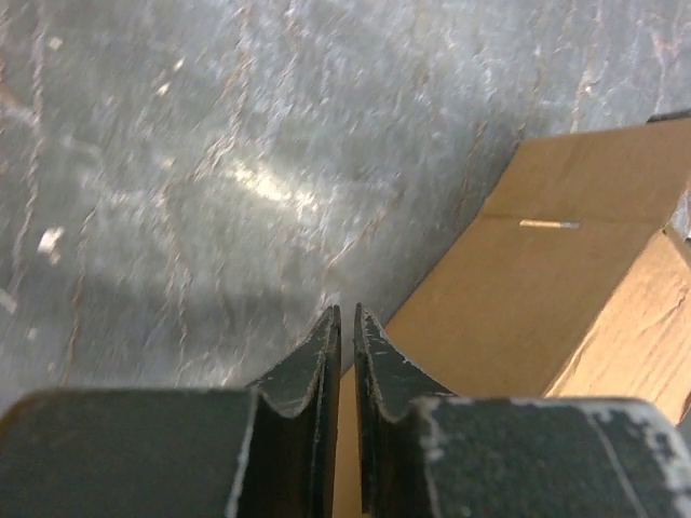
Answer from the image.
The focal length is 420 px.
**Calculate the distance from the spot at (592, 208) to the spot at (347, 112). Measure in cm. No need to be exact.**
11 cm.

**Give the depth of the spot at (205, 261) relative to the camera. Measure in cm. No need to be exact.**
16 cm.

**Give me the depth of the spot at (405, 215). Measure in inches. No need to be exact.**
8 in.

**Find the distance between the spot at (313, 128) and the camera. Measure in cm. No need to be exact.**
17 cm.

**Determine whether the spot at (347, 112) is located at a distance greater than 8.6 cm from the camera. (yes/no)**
Yes.

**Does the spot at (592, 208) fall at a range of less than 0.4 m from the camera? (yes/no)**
Yes.

